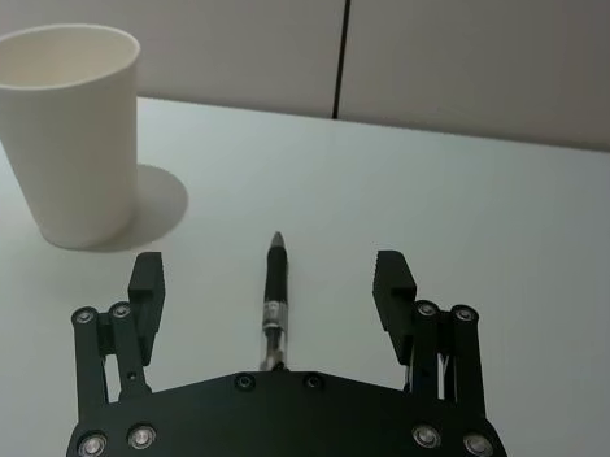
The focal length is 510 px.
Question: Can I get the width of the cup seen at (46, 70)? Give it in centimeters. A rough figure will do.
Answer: 7 cm.

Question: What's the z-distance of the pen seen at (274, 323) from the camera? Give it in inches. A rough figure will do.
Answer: 10 in.

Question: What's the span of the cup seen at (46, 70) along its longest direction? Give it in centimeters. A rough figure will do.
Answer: 13 cm.

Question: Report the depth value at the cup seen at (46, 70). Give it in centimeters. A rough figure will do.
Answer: 31 cm.

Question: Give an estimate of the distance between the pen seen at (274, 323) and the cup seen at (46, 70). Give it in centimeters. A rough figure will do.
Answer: 20 cm.

